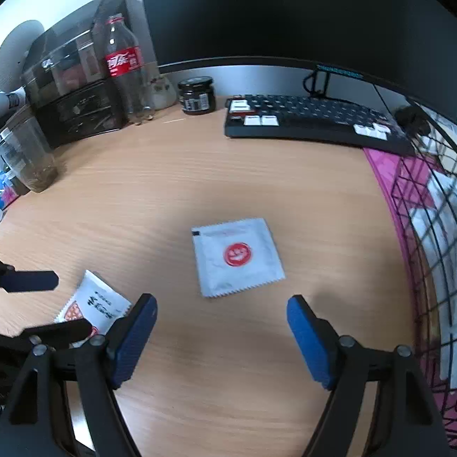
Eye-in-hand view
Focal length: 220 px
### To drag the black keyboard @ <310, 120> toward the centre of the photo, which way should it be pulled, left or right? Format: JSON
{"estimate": "left"}

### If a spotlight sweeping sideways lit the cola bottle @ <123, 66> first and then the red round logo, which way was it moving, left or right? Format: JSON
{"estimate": "right"}

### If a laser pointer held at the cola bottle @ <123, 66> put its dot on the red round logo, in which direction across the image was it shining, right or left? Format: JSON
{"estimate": "right"}

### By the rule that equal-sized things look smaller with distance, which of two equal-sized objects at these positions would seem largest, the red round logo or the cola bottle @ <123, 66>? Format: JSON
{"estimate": "the red round logo"}

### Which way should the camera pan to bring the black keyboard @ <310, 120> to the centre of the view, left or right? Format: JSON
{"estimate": "right"}

